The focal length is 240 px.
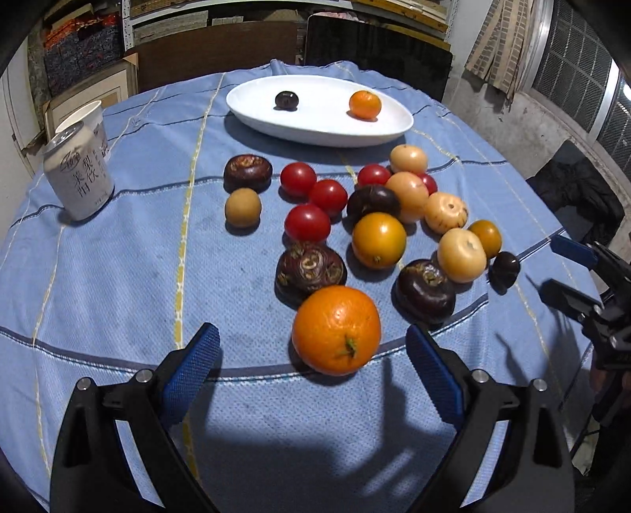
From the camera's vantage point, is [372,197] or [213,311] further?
[372,197]

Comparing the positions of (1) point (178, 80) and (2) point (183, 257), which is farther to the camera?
(1) point (178, 80)

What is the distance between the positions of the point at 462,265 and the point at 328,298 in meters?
0.112

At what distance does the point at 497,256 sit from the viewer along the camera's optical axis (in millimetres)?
173

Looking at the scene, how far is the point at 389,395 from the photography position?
12.2 centimetres

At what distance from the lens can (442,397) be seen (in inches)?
2.70

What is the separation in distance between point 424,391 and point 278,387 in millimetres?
90

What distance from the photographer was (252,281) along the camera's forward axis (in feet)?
0.514

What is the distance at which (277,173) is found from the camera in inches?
8.64

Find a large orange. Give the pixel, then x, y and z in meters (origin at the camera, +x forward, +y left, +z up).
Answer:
(336, 330), at (0.103, -0.011, -0.031)

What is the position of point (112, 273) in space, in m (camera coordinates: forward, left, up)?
(0.142, 0.155, -0.011)

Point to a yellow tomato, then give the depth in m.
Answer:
(379, 240), 0.147 m

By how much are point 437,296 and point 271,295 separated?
0.351ft

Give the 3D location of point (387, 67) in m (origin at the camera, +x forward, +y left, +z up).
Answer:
(1.659, -0.707, 1.804)

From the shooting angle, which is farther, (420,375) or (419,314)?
(419,314)

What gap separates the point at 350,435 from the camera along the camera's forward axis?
10.7cm

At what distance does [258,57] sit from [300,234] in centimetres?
129.0

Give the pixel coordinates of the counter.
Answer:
(99,284)

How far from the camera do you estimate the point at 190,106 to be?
318 mm

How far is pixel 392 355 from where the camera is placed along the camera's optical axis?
0.449 ft
